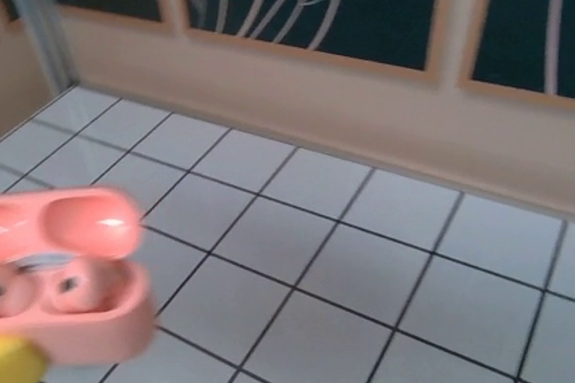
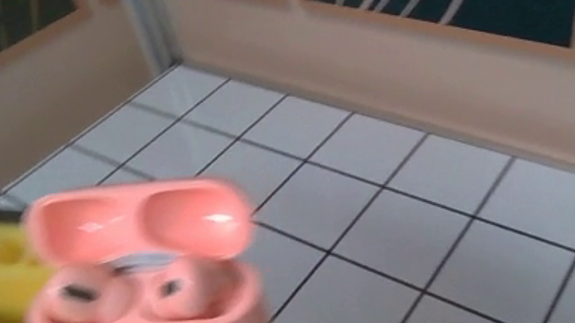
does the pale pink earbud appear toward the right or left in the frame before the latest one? Left
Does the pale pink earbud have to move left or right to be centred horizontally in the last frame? Right
